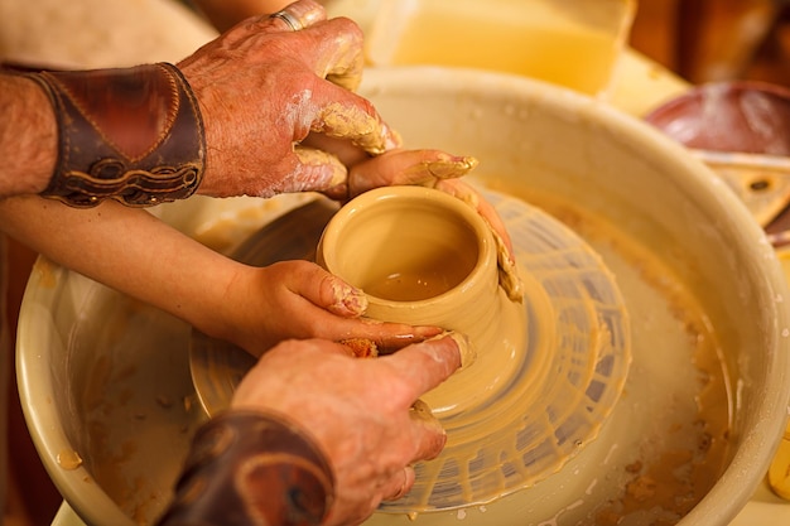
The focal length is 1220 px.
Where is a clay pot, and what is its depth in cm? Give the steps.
Position in the image: (427, 278)
Edges: (361, 197), (500, 374)
Size in the image = sqrt((500 - 361)**2 + (374 - 197)**2) = 225 px
Real size ~ 14.6 cm
Depth = focal length * real size / size in the image = 1220 * 14.6 / 225 = 79.2 cm
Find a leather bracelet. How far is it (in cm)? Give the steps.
Position in the image: (125, 135)
Edges: (57, 122), (205, 151)
Size in the image = sqrt((205 - 57)**2 + (151 - 122)**2) = 151 px
Real size ~ 8.3 cm
Depth = focal length * real size / size in the image = 1220 * 8.3 / 151 = 67.1 cm
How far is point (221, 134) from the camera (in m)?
0.70
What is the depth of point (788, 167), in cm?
97.4
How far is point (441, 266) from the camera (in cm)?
81.7
